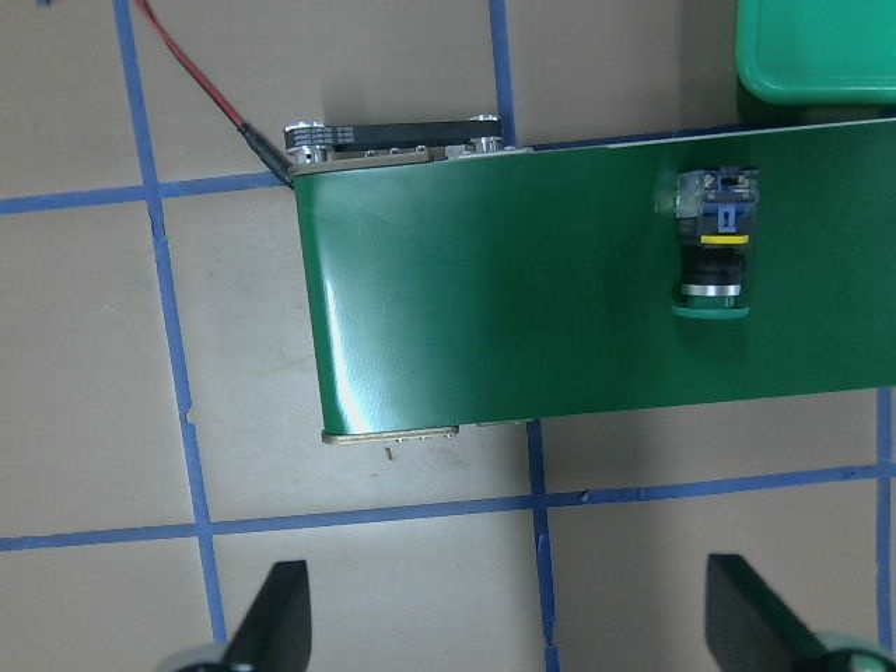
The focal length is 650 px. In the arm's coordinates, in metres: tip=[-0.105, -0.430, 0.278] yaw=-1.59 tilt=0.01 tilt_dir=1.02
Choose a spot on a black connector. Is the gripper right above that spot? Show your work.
Black connector: pixel (269, 154)
Where the gripper would land: (480, 399)
Offset right in the image ≈ -0.133 m
Offset up in the image ≈ 0.150 m
Image right, in the arm's axes = (cos(yaw), sin(yaw)) = (cos(-1.59), sin(-1.59)) = (-0.019, -1.000)
Image up, in the arm's axes = (-sin(yaw), cos(yaw)) = (1.000, -0.019)
Move = offset right · image right + offset up · image up = -0.133 · (-0.019, -1.000) + 0.150 · (1.000, -0.019) = (0.153, 0.130) m
New position = tip + move = (-0.105, -0.430) + (0.153, 0.130) = (0.048, -0.300) m
Distance to move = √(0.153² + 0.130²) = 0.201 m
Lined up (within 0.02 m)? 0.201 ≥ 0.02, so no
